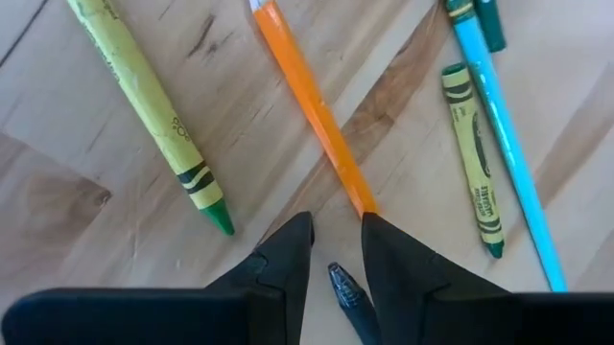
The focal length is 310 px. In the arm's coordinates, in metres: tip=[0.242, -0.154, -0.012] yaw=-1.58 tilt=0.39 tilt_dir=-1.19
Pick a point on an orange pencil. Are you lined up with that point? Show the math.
Orange pencil: pixel (313, 109)
Going straight down, the gripper lands at: (338, 229)
Error right in the picture ≈ -0.012 m
Error up in the picture ≈ 0.041 m
Picture right, in the arm's axes = (cos(yaw), sin(yaw)) = (cos(-1.58), sin(-1.58)) = (-0.009, -1.000)
Picture up, in the arm's axes = (-sin(yaw), cos(yaw)) = (1.000, -0.009)
Move = error right × picture right + error up × picture up = -0.012 × (-0.009, -1.000) + 0.041 × (1.000, -0.009) = (0.041, 0.012) m
New position = tip + move = (0.242, -0.154) + (0.041, 0.012) = (0.283, -0.142) m
Distance to move = √(0.041² + 0.012²) = 0.043 m
Lined up (within 0.02 m)? 0.043 ≥ 0.02, so no
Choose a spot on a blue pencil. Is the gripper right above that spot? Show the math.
Blue pencil: pixel (508, 144)
Going straight down, the gripper lands at: (338, 229)
Error right in the picture ≈ 0.065 m
Error up in the picture ≈ 0.029 m
Picture right, in the arm's axes = (cos(yaw), sin(yaw)) = (cos(-1.58), sin(-1.58)) = (-0.009, -1.000)
Picture up, in the arm's axes = (-sin(yaw), cos(yaw)) = (1.000, -0.009)
Move = error right × picture right + error up × picture up = 0.065 × (-0.009, -1.000) + 0.029 × (1.000, -0.009) = (0.028, -0.065) m
New position = tip + move = (0.242, -0.154) + (0.028, -0.065) = (0.270, -0.219) m
Distance to move = √(0.028² + (-0.065)²) = 0.071 m
Lined up (within 0.02 m)? 0.071 ≥ 0.02, so no
